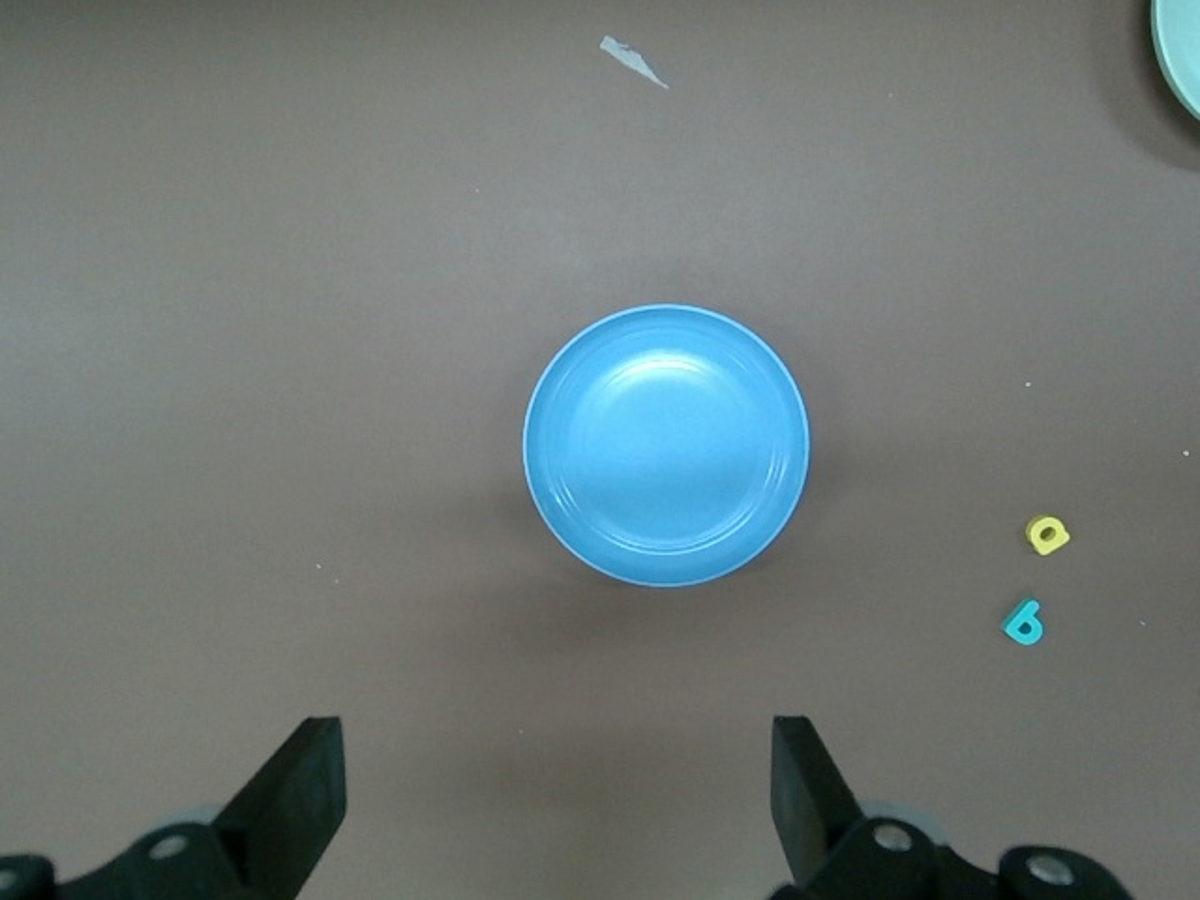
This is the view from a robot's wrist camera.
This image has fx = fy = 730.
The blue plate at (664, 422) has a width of 20 cm.
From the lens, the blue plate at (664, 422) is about 52 cm away.
